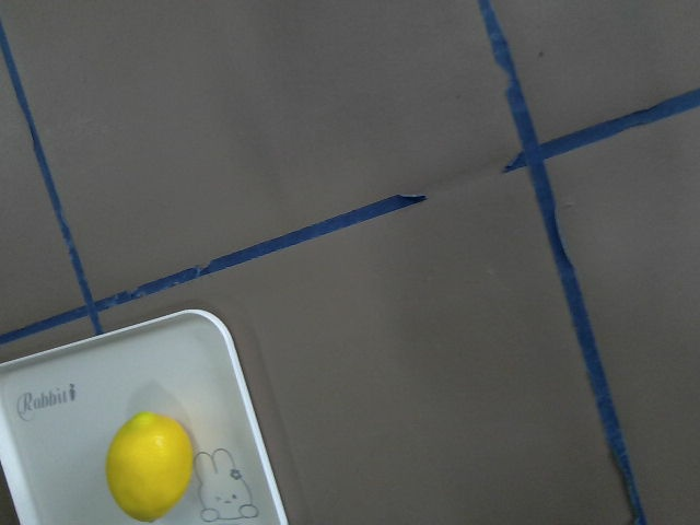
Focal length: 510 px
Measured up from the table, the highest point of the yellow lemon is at 69 millimeters.
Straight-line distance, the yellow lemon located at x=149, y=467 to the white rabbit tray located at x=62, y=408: 165 millimeters.
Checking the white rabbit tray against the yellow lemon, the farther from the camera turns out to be the white rabbit tray.
